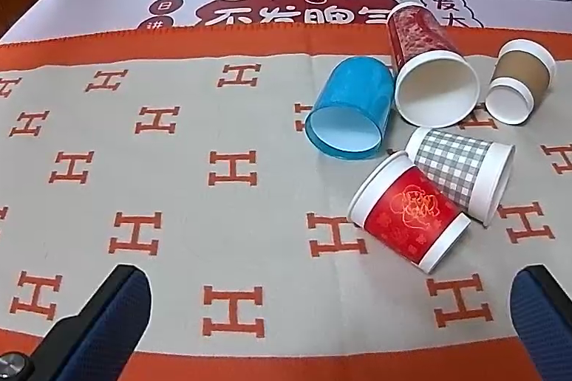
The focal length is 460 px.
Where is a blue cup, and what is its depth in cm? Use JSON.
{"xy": [347, 119], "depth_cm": 43.3}
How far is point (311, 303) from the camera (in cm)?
34.2
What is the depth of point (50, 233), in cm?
37.4
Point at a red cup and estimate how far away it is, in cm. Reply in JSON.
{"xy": [396, 205], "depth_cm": 34.3}
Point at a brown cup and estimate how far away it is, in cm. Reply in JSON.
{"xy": [523, 72], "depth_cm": 47.9}
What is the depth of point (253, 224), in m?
0.40
